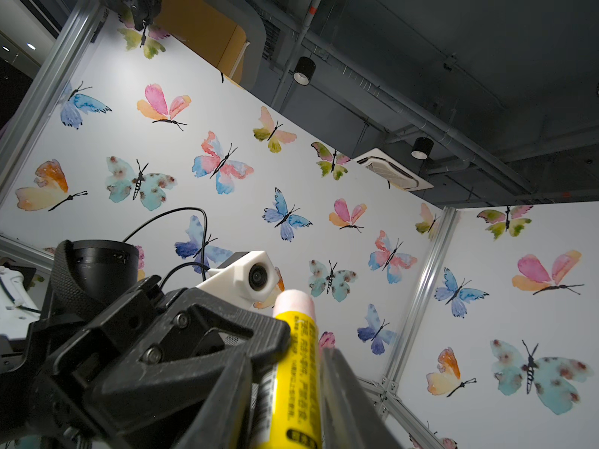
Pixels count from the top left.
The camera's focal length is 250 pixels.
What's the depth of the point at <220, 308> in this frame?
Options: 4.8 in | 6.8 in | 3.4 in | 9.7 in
4.8 in
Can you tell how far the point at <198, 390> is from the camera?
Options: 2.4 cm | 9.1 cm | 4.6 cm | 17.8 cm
9.1 cm
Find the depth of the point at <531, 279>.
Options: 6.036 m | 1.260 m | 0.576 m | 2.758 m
0.576 m
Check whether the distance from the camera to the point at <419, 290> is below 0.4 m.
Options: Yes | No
No
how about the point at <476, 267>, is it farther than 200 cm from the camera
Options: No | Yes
No
